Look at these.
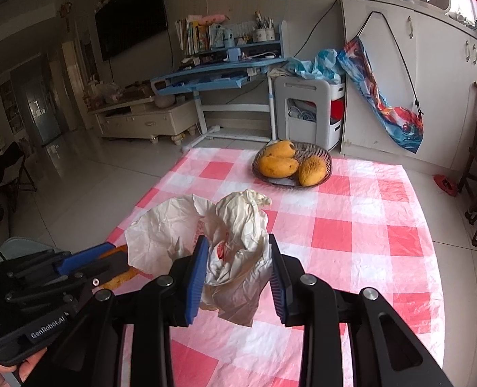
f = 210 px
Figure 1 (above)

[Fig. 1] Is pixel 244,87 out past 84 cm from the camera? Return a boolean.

true

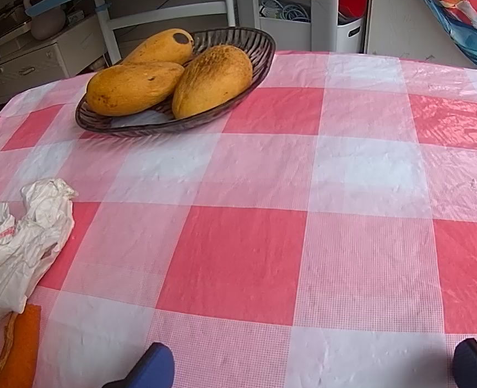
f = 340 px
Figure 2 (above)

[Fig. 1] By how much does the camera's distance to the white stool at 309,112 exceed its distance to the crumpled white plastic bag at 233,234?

95.6 cm

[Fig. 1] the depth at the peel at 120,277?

14.4 cm

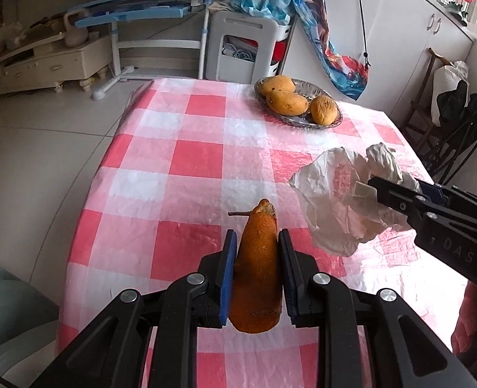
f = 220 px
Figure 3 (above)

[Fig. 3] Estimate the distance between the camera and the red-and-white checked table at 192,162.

23.8 cm

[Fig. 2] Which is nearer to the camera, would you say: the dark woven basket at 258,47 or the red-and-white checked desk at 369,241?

the red-and-white checked desk

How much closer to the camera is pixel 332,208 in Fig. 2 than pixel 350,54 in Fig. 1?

60.5 cm

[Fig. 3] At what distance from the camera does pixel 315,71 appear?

103.5 cm

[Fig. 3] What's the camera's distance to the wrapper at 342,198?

15.7 cm

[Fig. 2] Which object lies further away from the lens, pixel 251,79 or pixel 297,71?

pixel 297,71

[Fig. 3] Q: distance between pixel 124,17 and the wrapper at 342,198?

101.8 cm

